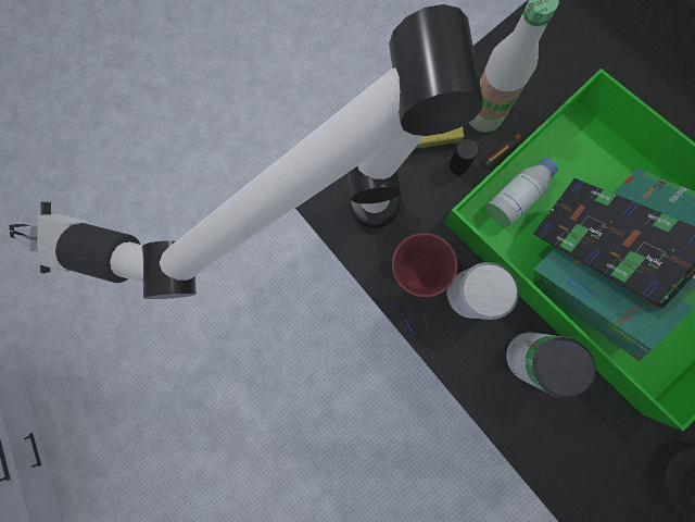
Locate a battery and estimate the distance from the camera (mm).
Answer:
(503, 150), 590 mm

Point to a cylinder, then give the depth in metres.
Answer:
(463, 157), 0.547 metres

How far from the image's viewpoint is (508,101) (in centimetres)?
52.8

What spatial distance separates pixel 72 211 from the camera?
1634 mm

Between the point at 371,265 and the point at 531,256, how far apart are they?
251 mm

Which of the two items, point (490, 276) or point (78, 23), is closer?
point (490, 276)

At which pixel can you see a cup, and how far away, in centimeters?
(425, 264), 59.2 centimeters

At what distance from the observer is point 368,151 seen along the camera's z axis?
319 millimetres

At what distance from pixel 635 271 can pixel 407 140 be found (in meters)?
0.324

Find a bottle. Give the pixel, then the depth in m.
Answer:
[521,193], 0.545 m

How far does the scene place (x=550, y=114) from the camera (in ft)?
1.997

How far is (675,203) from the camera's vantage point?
0.486 metres

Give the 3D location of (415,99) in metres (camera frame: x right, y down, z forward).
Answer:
(0.049, -0.116, 0.264)

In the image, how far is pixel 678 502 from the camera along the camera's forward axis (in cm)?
48.7

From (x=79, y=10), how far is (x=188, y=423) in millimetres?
1987

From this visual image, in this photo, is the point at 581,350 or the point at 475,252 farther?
the point at 475,252

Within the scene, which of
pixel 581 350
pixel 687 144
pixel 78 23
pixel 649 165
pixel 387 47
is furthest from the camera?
pixel 78 23

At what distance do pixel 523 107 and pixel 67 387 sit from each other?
1.885 m

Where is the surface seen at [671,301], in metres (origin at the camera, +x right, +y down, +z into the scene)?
(0.387, 0.049, 0.440)

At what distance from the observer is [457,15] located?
26.6 cm

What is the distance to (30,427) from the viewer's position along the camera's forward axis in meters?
1.486
